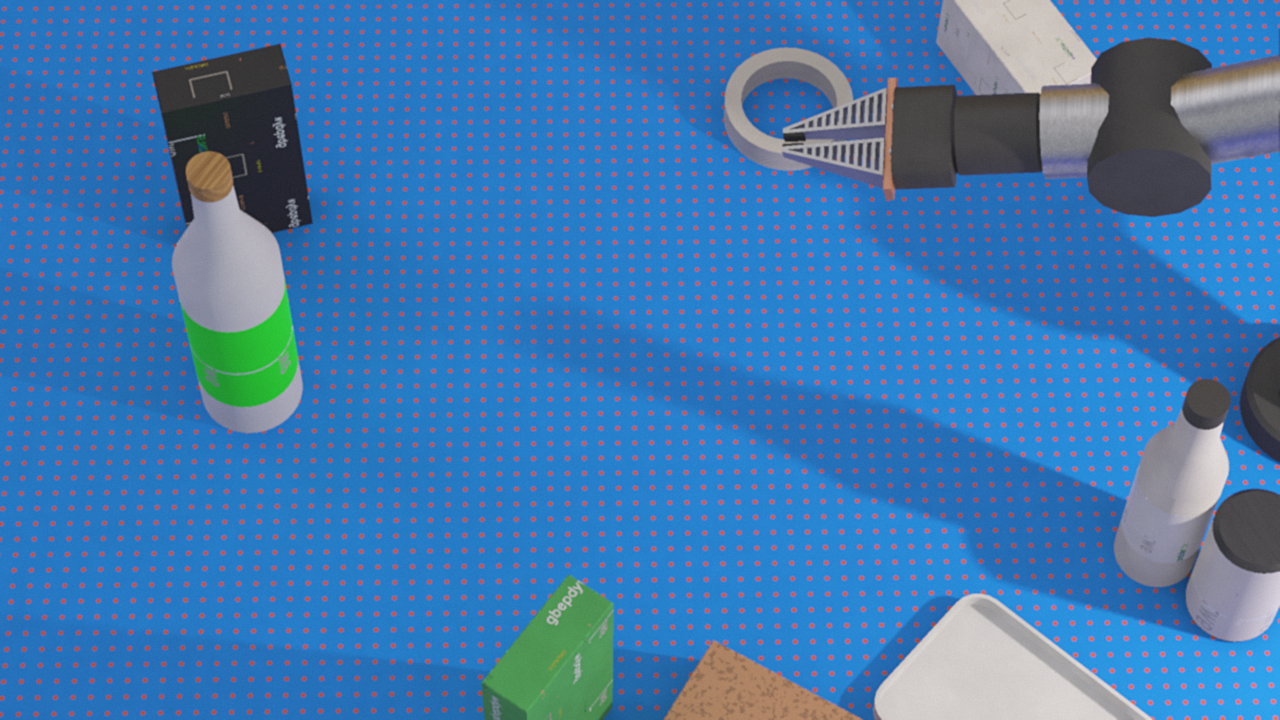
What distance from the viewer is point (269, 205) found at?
92.90 inches

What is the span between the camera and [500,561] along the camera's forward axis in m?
2.256

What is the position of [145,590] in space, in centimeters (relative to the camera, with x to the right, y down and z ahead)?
(-36.0, 16.8, 224.1)

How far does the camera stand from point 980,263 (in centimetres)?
238.8

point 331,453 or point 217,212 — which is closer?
point 217,212

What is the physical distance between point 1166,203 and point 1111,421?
328 mm

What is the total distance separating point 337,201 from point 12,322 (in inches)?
10.53

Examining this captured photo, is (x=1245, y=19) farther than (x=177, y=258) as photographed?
Yes

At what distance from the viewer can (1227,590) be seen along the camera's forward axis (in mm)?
2164

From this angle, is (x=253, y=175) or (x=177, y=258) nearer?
(x=177, y=258)

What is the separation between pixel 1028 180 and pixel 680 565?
437 mm

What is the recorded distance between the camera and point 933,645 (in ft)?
7.294

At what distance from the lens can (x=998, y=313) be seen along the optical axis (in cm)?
236.6

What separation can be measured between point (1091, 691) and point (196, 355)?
0.690 meters

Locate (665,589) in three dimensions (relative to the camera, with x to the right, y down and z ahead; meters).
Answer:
(0.019, 0.168, 2.246)

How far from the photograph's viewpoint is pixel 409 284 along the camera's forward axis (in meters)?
2.373

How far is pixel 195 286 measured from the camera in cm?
214.1
